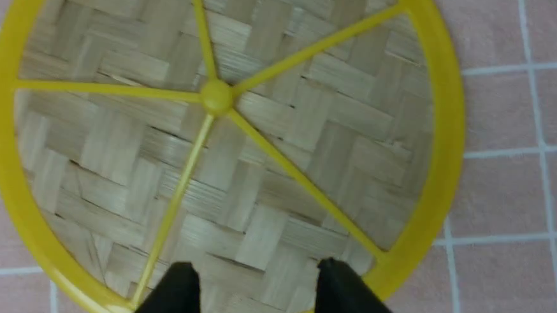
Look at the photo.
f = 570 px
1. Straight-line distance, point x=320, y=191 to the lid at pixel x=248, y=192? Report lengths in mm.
32 millimetres.
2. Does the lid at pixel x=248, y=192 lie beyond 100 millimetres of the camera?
Yes.
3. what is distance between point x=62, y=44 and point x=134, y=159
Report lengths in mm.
63 millimetres.
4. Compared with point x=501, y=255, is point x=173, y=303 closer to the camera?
Yes.
